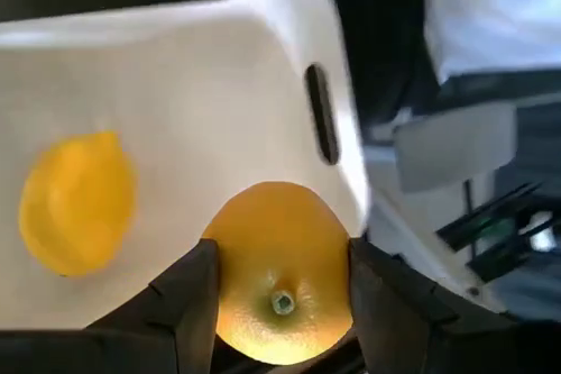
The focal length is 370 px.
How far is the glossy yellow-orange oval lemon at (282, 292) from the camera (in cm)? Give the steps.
Physical size ≈ 5.2 cm
Edge pixels: (268, 182), (292, 363)
Apparent size = √((292 − 268)² + (363 − 182)²) = 183 px
Depth = focal length × physical size ÷ apparent size = 370 × 5.2 ÷ 183 = 10.5 cm
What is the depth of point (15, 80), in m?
0.18
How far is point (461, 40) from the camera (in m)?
0.49
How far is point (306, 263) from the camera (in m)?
0.10
